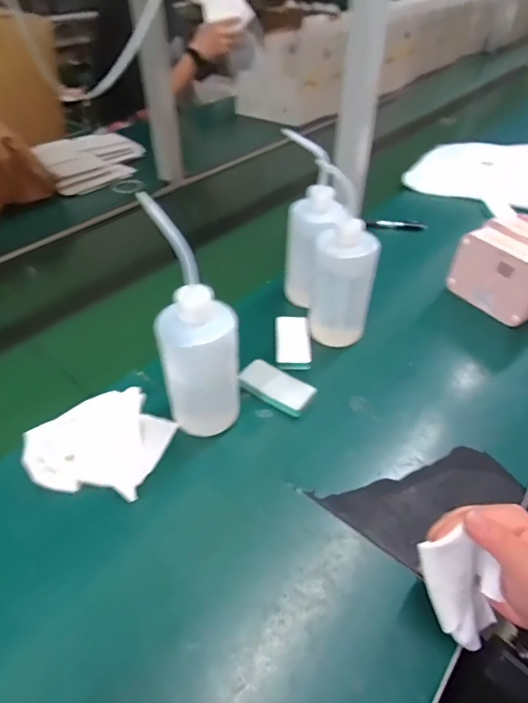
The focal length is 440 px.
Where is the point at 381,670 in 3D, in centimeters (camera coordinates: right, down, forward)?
(9.2, 24.9, 33.7)

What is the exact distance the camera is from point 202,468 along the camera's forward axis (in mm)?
476

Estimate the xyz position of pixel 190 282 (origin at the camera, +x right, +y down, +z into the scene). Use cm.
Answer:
(-6.6, -6.2, 40.0)

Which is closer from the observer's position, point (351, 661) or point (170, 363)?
point (351, 661)

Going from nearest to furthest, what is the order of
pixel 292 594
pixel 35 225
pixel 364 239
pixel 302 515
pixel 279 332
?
1. pixel 292 594
2. pixel 302 515
3. pixel 364 239
4. pixel 279 332
5. pixel 35 225

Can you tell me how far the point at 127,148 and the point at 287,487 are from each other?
102.3cm

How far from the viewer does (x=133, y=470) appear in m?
0.459

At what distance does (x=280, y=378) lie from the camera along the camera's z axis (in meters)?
0.546

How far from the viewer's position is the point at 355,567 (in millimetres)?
393

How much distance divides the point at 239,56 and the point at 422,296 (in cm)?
128.4

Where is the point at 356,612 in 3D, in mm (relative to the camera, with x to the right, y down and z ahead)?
(78, 220, 365)

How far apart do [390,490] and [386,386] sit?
0.523 ft

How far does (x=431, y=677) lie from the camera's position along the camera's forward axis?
1.088 ft

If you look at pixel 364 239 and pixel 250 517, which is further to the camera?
pixel 364 239

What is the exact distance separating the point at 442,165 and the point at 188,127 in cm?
93.4

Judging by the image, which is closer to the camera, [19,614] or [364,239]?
[19,614]

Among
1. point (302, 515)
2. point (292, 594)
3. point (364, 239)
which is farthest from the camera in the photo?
point (364, 239)

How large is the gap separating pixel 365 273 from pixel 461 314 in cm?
23.4

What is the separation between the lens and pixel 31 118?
5.174ft

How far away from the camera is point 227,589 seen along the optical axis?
1.285ft

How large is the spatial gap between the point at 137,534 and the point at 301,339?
311 millimetres

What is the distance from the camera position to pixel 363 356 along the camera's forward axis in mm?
595

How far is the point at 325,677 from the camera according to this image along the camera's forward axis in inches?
13.27
